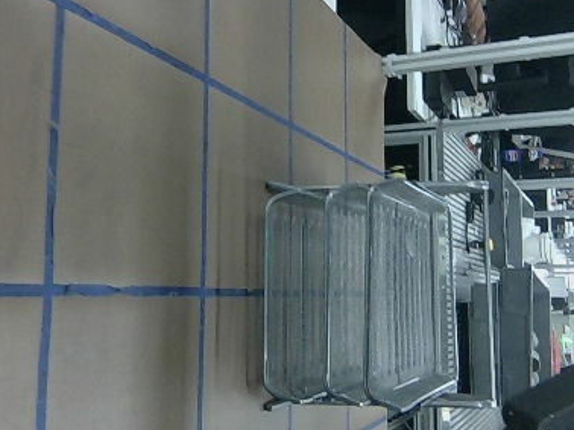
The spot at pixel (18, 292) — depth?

~19.9 in

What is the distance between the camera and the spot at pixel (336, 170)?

~40.5 in

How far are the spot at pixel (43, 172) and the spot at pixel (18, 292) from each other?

~3.6 in

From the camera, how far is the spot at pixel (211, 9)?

~29.8 in

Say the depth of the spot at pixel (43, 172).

~20.8 in

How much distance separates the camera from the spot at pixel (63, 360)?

~21.2 in

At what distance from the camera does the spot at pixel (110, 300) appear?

~23.2 in

